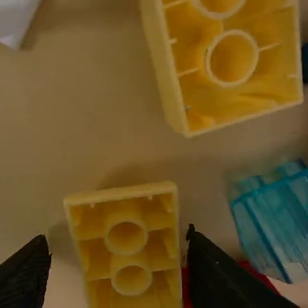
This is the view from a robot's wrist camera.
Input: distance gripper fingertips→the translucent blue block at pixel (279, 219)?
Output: ~5.9 cm
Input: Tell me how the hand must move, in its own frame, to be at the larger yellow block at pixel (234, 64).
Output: 2.9 cm right, 6.6 cm up, 0.2 cm back
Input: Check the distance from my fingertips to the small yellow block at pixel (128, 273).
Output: ~1.5 cm
